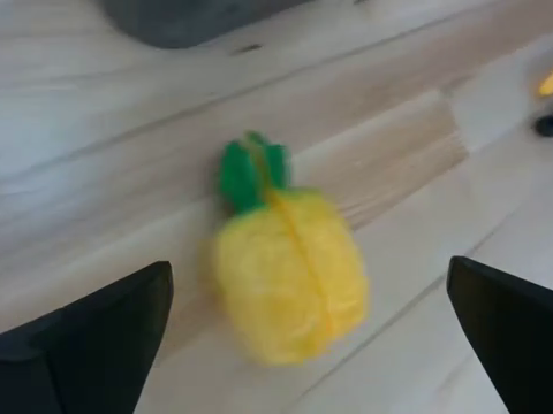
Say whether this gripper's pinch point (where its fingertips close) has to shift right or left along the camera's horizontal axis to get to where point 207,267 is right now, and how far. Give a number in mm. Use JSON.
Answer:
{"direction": "left", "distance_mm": 35}

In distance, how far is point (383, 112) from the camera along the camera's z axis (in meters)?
0.188

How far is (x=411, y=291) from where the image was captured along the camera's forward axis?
0.180 meters

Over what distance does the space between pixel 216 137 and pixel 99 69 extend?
0.047 m

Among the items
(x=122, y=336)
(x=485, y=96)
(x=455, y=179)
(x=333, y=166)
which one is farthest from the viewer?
(x=485, y=96)

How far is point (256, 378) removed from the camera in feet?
0.459

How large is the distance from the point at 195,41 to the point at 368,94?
0.087 meters

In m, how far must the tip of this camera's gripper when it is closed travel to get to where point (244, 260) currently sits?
0.019

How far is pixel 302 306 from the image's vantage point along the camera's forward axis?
0.111 m

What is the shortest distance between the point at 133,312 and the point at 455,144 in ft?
0.633

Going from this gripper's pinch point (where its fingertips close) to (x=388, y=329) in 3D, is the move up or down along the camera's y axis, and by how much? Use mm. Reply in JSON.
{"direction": "down", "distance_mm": 36}

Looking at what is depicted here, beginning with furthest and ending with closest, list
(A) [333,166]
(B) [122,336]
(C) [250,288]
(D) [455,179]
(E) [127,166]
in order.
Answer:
(D) [455,179]
(A) [333,166]
(E) [127,166]
(C) [250,288]
(B) [122,336]

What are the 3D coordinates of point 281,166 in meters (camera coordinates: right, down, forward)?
(0.002, -0.014, 0.130)

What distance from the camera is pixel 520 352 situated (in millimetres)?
79

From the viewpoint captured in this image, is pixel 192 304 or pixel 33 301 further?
pixel 192 304

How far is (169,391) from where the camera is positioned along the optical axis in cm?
12.6

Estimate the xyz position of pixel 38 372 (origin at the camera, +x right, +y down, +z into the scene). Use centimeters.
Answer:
(-3.6, 2.5, 5.5)

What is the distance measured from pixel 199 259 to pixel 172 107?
0.058m

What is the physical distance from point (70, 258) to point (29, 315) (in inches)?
0.79

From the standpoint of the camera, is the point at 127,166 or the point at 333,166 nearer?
the point at 127,166

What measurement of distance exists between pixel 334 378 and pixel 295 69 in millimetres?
135

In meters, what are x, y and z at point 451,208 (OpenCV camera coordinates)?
(0.094, 0.001, 0.201)

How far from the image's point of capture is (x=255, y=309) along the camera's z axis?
111 millimetres

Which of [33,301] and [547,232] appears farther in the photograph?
[547,232]

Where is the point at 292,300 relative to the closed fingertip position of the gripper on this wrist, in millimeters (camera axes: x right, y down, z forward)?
(-5, 8, 1)

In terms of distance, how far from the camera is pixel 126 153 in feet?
0.428

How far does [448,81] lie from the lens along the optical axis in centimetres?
21.5
